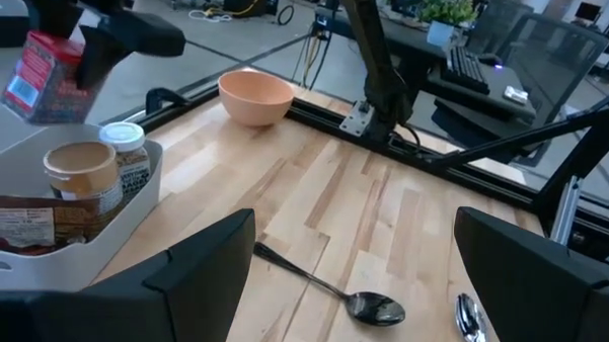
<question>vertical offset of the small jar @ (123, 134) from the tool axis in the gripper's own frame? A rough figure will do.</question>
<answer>Down 40 mm.</answer>
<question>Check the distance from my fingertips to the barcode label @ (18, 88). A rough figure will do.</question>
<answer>386 mm.</answer>
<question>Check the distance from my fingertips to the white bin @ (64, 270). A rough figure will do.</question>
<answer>324 mm.</answer>
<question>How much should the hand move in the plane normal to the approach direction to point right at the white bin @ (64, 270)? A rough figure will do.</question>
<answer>Left 252 mm / down 139 mm.</answer>
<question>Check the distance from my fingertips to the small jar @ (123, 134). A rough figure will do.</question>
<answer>364 mm.</answer>
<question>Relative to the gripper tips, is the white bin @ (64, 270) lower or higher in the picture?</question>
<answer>Lower.</answer>
